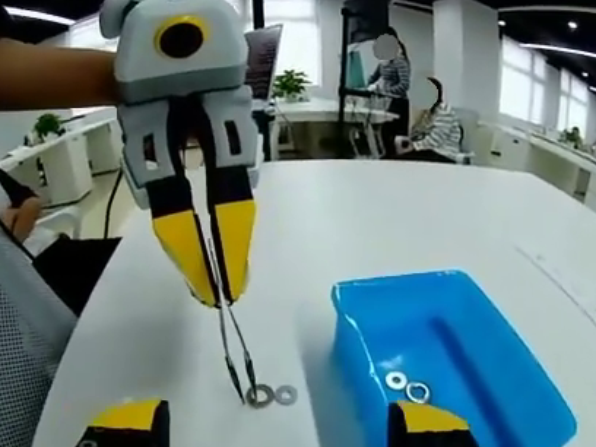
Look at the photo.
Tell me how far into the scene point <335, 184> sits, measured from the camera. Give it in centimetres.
That's 58.1 centimetres.

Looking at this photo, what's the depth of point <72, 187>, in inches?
Estimated at 104.5 inches.

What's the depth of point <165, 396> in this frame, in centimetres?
I'd estimate 17.7 centimetres.

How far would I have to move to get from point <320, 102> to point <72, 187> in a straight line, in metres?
~2.697 metres

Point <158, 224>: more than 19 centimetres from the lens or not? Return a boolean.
false

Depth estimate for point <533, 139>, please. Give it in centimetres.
Its depth is about 232.6 centimetres.

